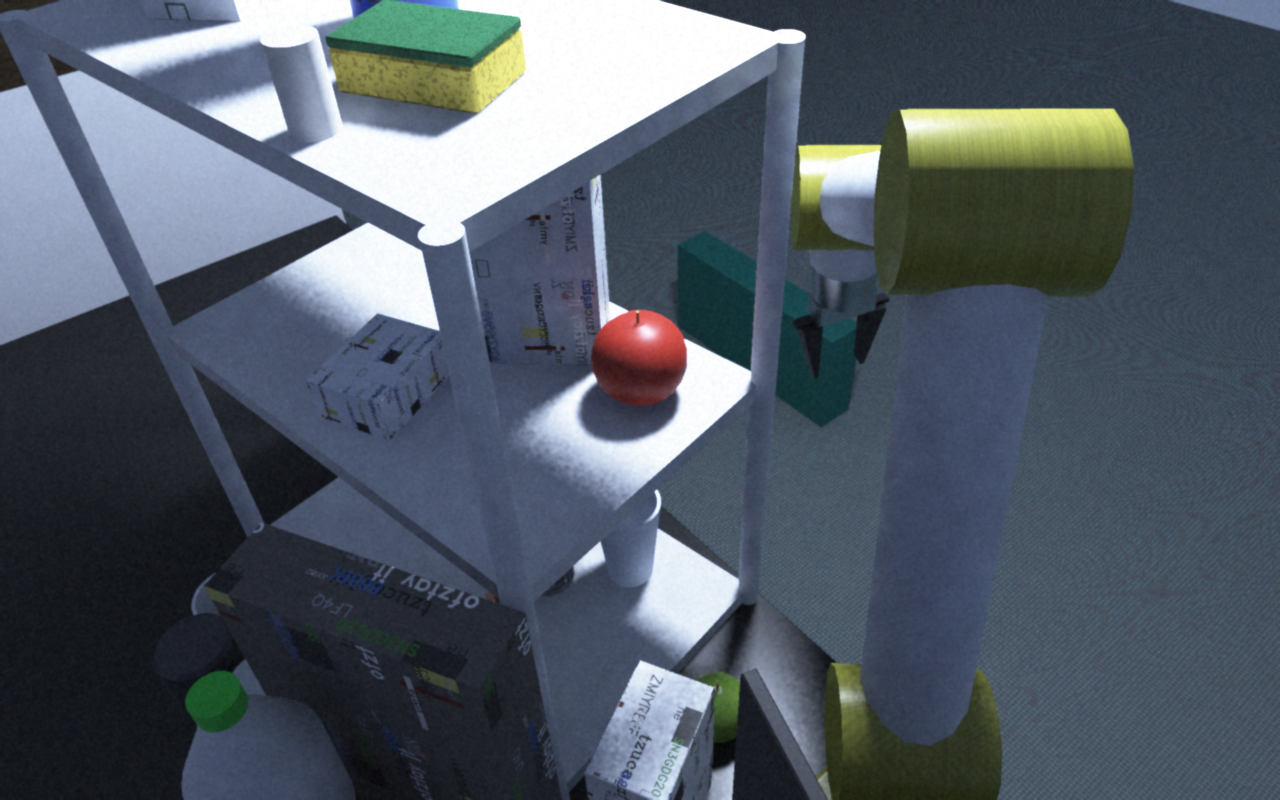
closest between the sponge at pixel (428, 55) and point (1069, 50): the sponge at pixel (428, 55)
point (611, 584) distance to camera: 94.9 centimetres
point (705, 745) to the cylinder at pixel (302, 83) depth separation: 26.1 centimetres
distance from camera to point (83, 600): 97.8 centimetres
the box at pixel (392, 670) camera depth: 58.1 centimetres
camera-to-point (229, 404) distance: 119.5 centimetres
